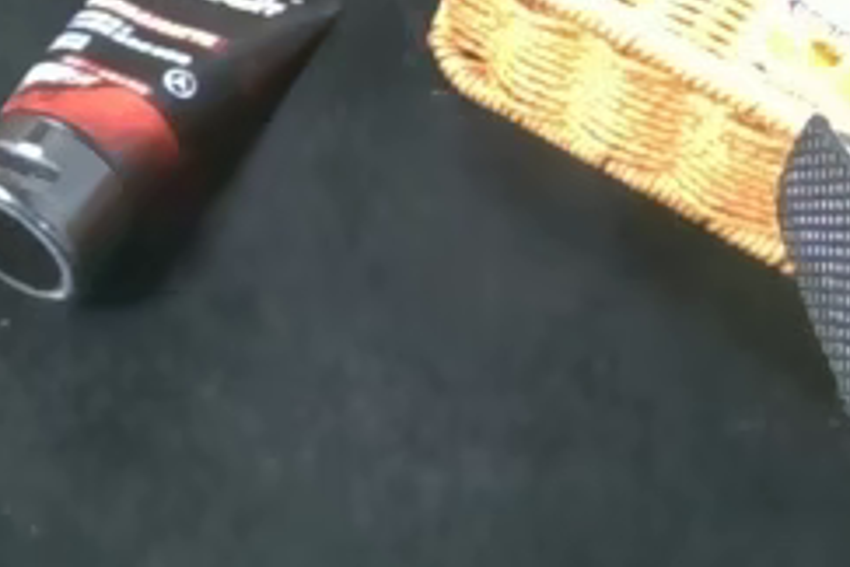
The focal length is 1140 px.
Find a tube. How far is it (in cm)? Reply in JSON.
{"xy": [155, 85], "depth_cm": 32.0}
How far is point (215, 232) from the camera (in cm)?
33.4
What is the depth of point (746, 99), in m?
0.260
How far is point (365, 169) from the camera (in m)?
0.337
